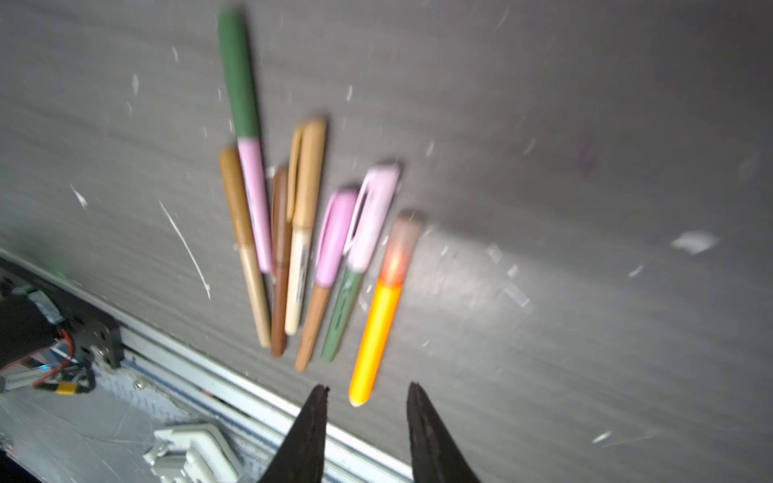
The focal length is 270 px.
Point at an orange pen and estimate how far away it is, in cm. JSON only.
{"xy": [406, 227], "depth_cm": 15.1}
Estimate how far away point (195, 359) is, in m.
0.258
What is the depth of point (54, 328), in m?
0.287
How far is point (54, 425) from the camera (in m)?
0.435
